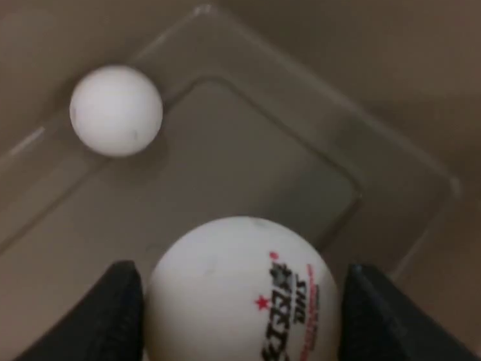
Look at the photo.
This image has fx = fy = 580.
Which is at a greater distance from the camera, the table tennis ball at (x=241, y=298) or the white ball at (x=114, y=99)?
the white ball
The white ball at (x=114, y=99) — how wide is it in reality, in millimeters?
approx. 42 mm
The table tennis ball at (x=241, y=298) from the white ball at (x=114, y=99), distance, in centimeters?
approx. 17.4 cm
